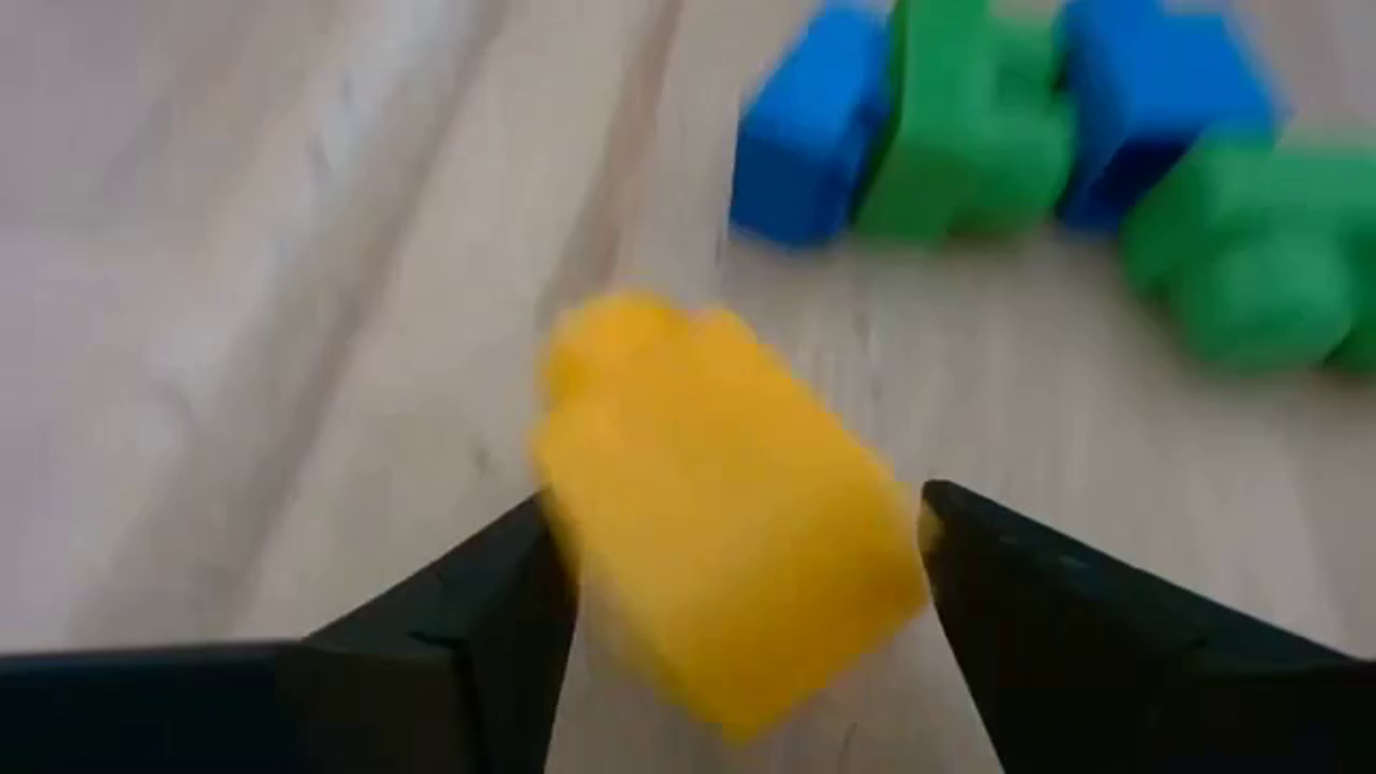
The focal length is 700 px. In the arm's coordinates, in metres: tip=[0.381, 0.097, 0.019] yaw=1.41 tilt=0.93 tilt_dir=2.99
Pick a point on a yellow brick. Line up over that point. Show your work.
Yellow brick: at (721, 506)
Where the gripper would land: (758, 511)
Gap right in the image ≈ -0.007 m
Gap up in the image ≈ -0.007 m
Image right, in the arm's axes = (cos(yaw), sin(yaw)) = (cos(1.41), sin(1.41)) = (0.160, 0.987)
Image up, in the arm's axes = (-sin(yaw), cos(yaw)) = (-0.987, 0.160)
Move = gap right * image right + gap up * image up = -0.007 * (0.160, 0.987) + (-0.007) * (-0.987, 0.160) = (0.006, -0.008) m
New position = tip + move = (0.381, 0.097) + (0.006, -0.008) = (0.387, 0.089) m
Distance to move = sqrt(0.006^2 + (-0.008)^2) = 0.010 m
Lined up to begin with (within 0.02 m)? 0.010 < 0.02, so yes
